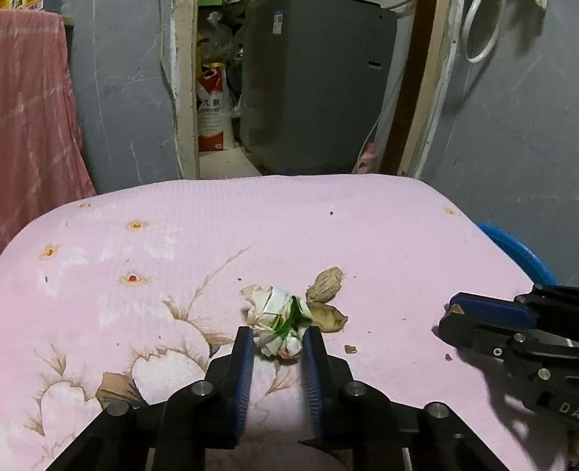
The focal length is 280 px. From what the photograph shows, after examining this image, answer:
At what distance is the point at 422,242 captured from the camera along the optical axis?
0.197 metres

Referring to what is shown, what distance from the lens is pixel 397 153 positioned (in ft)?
2.985

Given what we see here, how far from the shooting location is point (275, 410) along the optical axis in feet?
0.314

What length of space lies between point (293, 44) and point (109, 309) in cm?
99.1

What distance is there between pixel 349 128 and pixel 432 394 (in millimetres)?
1166

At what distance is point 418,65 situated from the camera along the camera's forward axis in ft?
2.303

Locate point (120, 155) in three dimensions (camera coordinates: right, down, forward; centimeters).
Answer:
(-36.7, -18.6, 51.4)

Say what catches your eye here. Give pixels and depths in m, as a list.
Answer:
- grey machine (315, 81): 0.930 m
- pink floral cover (320, 231): 0.197 m

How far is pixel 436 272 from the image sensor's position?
0.567 ft

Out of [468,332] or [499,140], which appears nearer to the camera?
[468,332]

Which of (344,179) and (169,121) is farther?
(169,121)

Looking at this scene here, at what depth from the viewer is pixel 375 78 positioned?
3.310ft

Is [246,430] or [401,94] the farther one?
[401,94]

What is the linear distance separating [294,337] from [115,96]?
580mm

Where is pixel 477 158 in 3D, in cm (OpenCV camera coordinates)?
(60.7, -26.5, 72.5)

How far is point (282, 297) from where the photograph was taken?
12.4 centimetres

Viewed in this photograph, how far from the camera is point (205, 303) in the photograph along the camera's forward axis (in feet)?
0.461

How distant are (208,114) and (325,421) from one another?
1.529 meters
